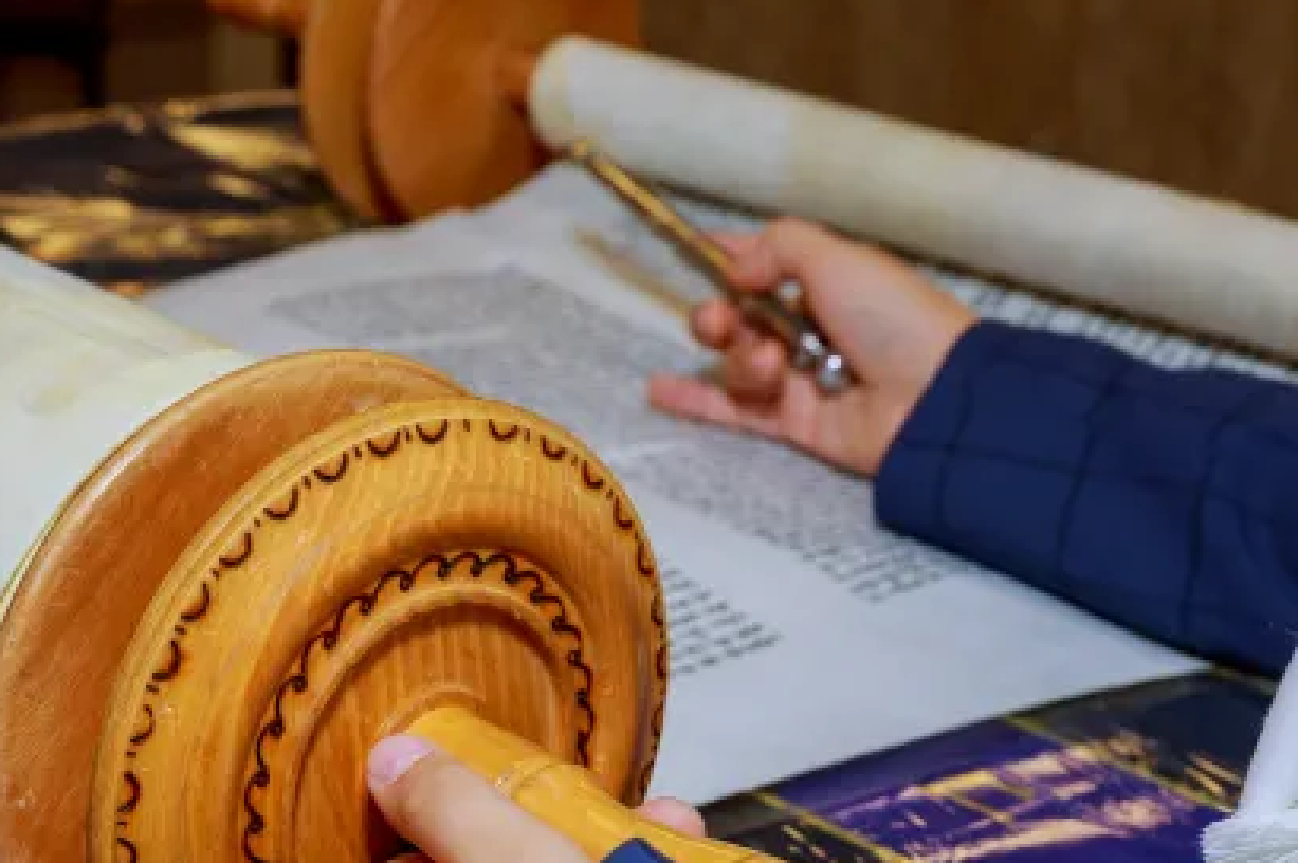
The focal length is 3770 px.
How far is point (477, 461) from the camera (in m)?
1.030
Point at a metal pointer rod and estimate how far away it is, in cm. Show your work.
Location: (715, 268)
Edge pixels: (576, 141), (848, 385)
Apparent size = √((848 - 576)² + (385 - 141)²) = 365 px
True size ≈ 15.9 cm
Distance = focal length · true size / apparent size = 3770 · 15.9 / 365 = 164.2 cm
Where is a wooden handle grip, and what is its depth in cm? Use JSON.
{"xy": [693, 855], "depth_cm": 101.6}
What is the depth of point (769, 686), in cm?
134.5
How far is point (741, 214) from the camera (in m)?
1.891
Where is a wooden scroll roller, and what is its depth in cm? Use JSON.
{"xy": [357, 658], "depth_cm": 102.8}
